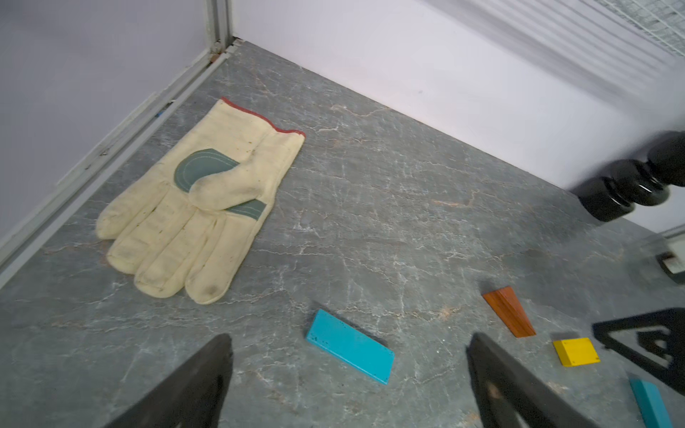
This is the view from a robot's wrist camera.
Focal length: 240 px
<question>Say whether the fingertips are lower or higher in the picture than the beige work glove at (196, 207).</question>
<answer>lower</answer>
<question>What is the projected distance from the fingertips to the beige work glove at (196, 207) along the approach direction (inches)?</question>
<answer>about 6.8 in</answer>
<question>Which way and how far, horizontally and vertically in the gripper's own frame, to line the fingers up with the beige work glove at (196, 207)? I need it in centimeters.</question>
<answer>left: 16.2 cm and down: 2.7 cm</answer>
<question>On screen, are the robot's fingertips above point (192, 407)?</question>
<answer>yes</answer>
